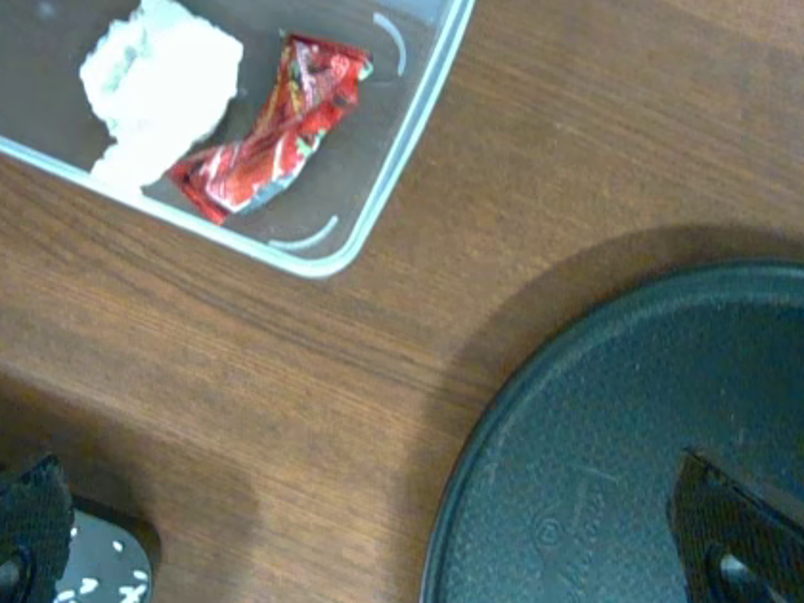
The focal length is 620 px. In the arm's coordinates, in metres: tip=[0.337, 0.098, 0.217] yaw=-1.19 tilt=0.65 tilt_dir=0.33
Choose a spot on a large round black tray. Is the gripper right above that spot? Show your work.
Large round black tray: at (718, 420)
Going straight down, the gripper lands at: (352, 416)
Gap right in the picture ≈ 0.190 m
Gap up in the picture ≈ 0.001 m
Picture right, in the arm's axes = (cos(yaw), sin(yaw)) = (cos(-1.19), sin(-1.19)) = (0.372, -0.928)
Picture up, in the arm's axes = (-sin(yaw), cos(yaw)) = (0.928, 0.372)
Move = gap right × picture right + gap up × picture up = 0.190 × (0.372, -0.928) + 0.001 × (0.928, 0.372) = (0.072, -0.176) m
New position = tip + move = (0.337, 0.098) + (0.072, -0.176) = (0.409, -0.078) m
Distance to move = √(0.072² + (-0.176)²) = 0.190 m
Lined up (within 0.02 m)? 0.190 ≥ 0.02, so no
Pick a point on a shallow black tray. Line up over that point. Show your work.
Shallow black tray: at (125, 552)
Going straight down, the gripper lands at: (352, 416)
Gap right in the picture ≈ -0.105 m
Gap up in the picture ≈ -0.063 m
Picture right, in the arm's axes = (cos(yaw), sin(yaw)) = (cos(-1.19), sin(-1.19)) = (0.372, -0.928)
Picture up, in the arm's axes = (-sin(yaw), cos(yaw)) = (0.928, 0.372)
Move = gap right × picture right + gap up × picture up = -0.105 × (0.372, -0.928) + (-0.063) × (0.928, 0.372) = (-0.098, 0.074) m
New position = tip + move = (0.337, 0.098) + (-0.098, 0.074) = (0.239, 0.172) m
Distance to move = √((-0.098)² + 0.074²) = 0.123 m
Lined up before the move (within 0.02 m)? 0.123 ≥ 0.02, so no
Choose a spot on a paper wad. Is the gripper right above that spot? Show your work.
Paper wad: at (159, 83)
Going straight down, the gripper lands at: (352, 416)
Gap right in the picture ≈ -0.098 m
Gap up in the picture ≈ 0.161 m
Picture right, in the arm's axes = (cos(yaw), sin(yaw)) = (cos(-1.19), sin(-1.19)) = (0.372, -0.928)
Picture up, in the arm's axes = (-sin(yaw), cos(yaw)) = (0.928, 0.372)
Move = gap right × picture right + gap up × picture up = -0.098 × (0.372, -0.928) + 0.161 × (0.928, 0.372) = (0.113, 0.151) m
New position = tip + move = (0.337, 0.098) + (0.113, 0.151) = (0.450, 0.249) m
Distance to move = √(0.113² + 0.151²) = 0.189 m
Lined up (within 0.02 m)? 0.189 ≥ 0.02, so no
